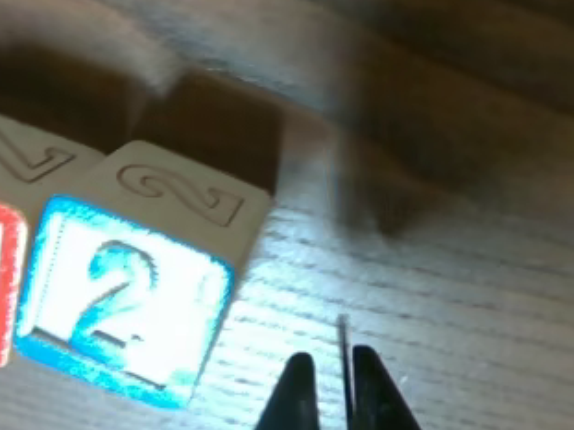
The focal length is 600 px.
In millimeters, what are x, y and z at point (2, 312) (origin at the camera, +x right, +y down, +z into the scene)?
(-43, 15, 94)

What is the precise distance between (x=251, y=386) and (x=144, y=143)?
5.7 centimetres

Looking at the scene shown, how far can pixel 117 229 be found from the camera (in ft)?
0.29

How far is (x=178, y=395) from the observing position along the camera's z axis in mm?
96

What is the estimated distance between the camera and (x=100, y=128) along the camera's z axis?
114 mm

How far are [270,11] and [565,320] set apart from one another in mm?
80

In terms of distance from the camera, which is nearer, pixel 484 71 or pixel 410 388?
pixel 484 71

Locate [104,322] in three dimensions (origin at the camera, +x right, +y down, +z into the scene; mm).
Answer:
(-28, 16, 93)

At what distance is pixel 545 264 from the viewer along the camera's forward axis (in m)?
0.11

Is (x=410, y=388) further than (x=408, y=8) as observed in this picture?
Yes

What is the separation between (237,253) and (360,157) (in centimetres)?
3.1

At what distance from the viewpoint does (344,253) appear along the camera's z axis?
11.6 centimetres

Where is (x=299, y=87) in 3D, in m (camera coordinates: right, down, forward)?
(0.002, -0.023, 0.105)

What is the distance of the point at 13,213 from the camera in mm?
88

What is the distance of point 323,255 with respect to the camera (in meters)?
0.12

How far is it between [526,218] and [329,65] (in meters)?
0.04

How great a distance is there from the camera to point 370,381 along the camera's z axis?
0.276ft

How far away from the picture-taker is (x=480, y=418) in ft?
0.41
